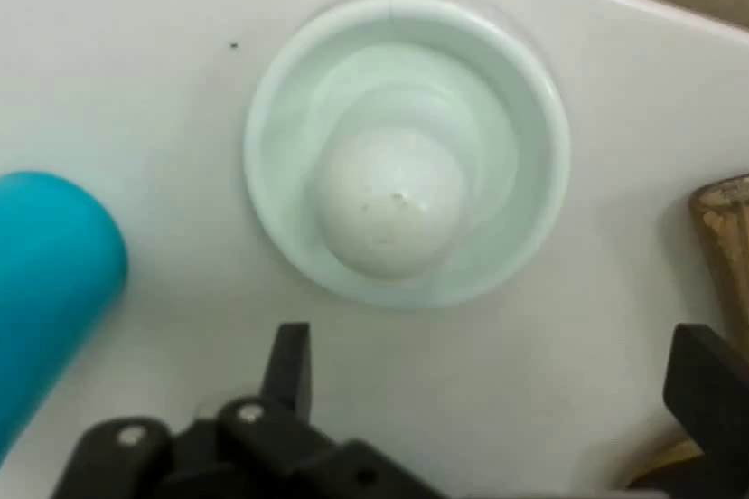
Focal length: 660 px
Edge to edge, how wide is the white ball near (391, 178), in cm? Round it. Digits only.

4

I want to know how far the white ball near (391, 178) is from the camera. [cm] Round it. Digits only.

16

